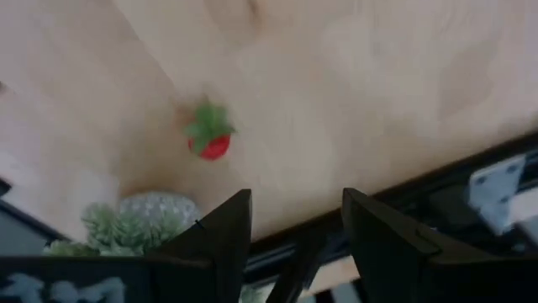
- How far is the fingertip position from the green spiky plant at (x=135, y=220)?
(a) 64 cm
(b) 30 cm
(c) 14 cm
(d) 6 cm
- c
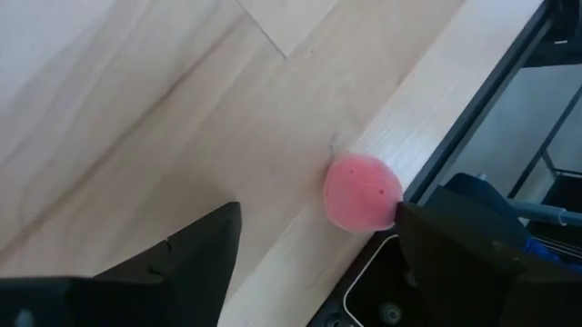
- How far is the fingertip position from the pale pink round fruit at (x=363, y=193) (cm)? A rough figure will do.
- 2 cm.
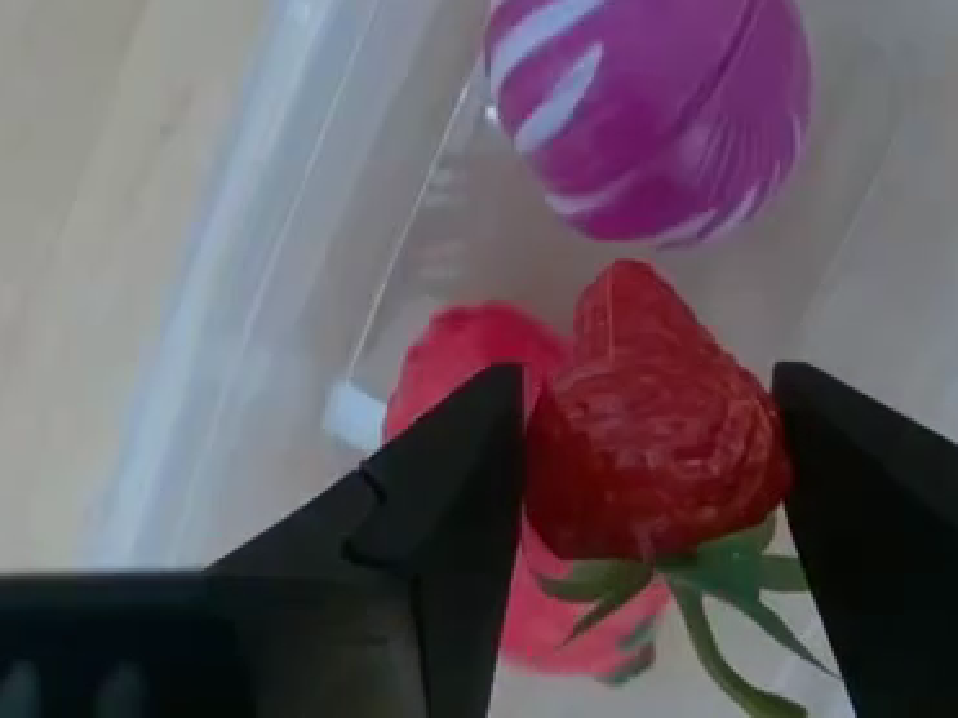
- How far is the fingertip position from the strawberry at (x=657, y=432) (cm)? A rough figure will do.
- 2 cm.
